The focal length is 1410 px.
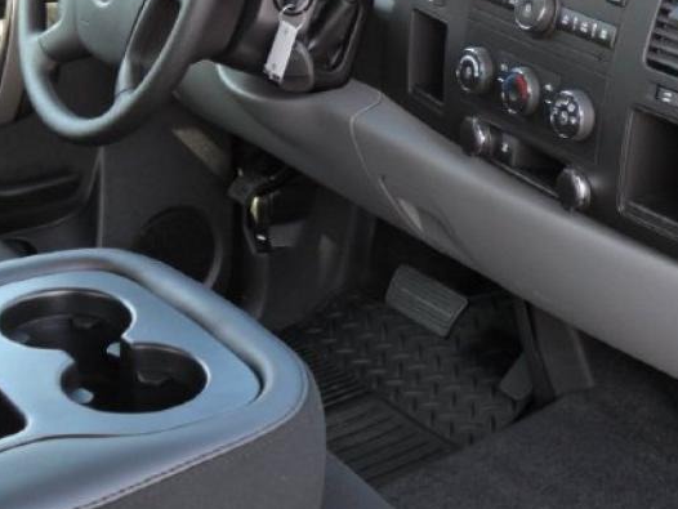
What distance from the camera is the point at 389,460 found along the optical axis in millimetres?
2431

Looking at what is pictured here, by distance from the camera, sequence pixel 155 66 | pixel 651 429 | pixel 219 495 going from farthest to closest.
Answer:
pixel 651 429, pixel 155 66, pixel 219 495

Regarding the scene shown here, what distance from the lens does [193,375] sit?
1329mm

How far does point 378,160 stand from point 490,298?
0.58 metres

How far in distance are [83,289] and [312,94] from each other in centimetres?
85

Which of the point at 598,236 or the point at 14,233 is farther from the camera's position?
the point at 14,233

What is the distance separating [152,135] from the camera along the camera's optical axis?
2610mm

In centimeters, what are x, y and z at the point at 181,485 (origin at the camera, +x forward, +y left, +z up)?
(114, 13, -18)

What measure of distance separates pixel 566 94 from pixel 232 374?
675 millimetres

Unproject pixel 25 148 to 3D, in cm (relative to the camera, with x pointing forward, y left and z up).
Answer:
(251, 56, 19)

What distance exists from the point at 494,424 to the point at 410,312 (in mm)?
319

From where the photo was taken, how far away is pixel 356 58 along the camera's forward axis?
218 centimetres

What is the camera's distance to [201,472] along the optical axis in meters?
1.15

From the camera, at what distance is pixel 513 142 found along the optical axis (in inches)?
75.0

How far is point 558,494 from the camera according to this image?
2.32 meters

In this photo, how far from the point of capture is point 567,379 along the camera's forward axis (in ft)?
8.33

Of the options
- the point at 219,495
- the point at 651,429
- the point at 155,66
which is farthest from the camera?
the point at 651,429

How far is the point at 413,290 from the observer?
9.02ft

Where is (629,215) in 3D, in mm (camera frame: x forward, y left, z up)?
(1748, -360, 48)

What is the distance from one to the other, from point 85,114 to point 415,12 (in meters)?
0.76

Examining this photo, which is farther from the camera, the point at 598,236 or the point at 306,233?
the point at 306,233

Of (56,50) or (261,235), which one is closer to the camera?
(56,50)

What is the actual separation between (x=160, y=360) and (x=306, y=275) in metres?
1.47
